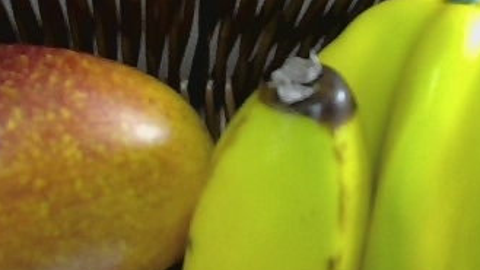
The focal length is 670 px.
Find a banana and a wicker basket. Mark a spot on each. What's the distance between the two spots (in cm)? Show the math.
Banana: at (282, 207), depth ≈ 12.0 cm
Wicker basket: at (202, 10), depth ≈ 16.2 cm
Gap in the image plane ≈ 4.1 cm
Depth gap = 16.2 - 12.0 = 4.2 cm
Distance = sqrt(gap in the image plane^2 + depth gap^2) = sqrt(4.1^2 + 4.2^2) = 5.9 cm
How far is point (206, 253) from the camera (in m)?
0.129
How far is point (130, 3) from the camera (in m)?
0.154
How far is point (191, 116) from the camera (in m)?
0.150
